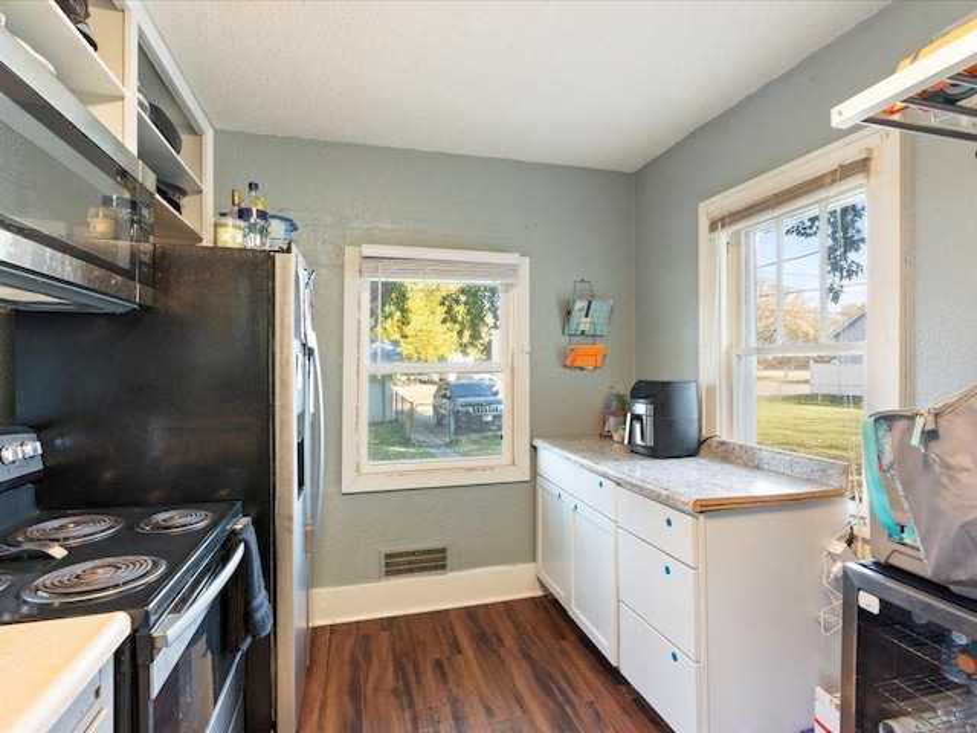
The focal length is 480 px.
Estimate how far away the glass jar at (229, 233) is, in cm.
175.4
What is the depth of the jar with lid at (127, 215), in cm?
132.8
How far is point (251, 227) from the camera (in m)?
1.82
